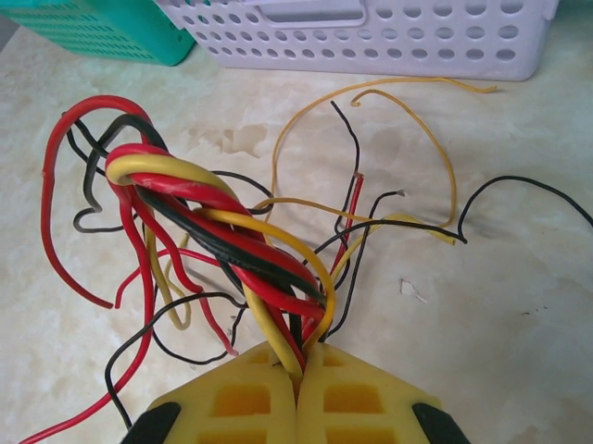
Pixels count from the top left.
Checking: how far is point <476, 387> from my camera right now?
157 mm
How far away from the viewer does point <398, 320> sit?
180 mm
What depth would a depth sensor at the camera report for point <332, 150>?
235 mm
Please verify whether the lens is less than 100 mm from point <74, 382>. (Y/N)
N
What's the depth to point <37, 114>?
414 mm
